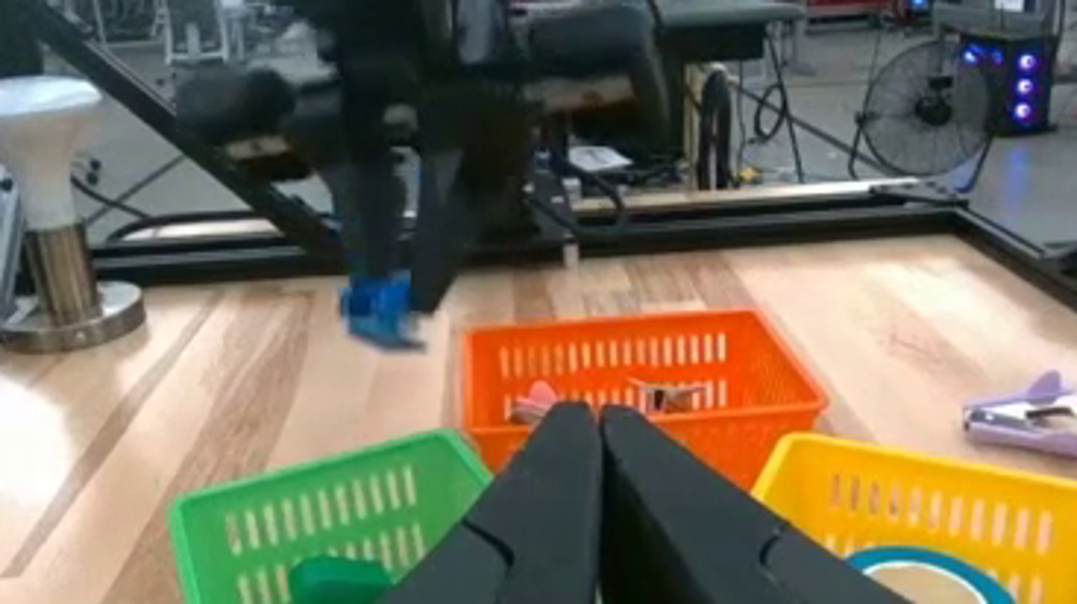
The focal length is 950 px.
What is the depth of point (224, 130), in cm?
37.2
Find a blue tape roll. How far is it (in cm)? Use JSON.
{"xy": [969, 573], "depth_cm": 32.6}
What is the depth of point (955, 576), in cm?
32.6
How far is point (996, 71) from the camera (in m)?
3.574
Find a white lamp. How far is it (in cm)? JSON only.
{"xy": [24, 115], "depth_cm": 59.7}
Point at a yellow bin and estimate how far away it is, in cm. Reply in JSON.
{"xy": [1028, 526], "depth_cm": 32.9}
